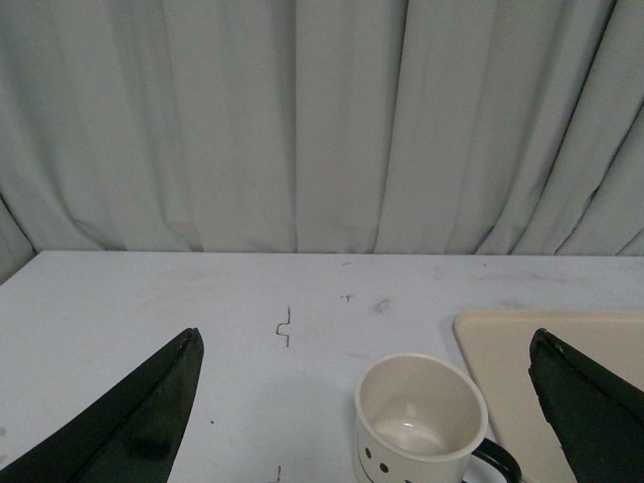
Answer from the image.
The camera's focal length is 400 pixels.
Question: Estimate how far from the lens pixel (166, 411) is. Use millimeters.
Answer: 81

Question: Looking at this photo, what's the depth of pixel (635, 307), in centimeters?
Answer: 52.4

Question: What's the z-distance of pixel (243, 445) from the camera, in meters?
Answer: 0.349

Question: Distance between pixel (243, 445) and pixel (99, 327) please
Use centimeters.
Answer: 24.7

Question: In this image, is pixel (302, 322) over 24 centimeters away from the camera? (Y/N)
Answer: Y

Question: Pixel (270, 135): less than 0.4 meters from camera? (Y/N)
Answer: N

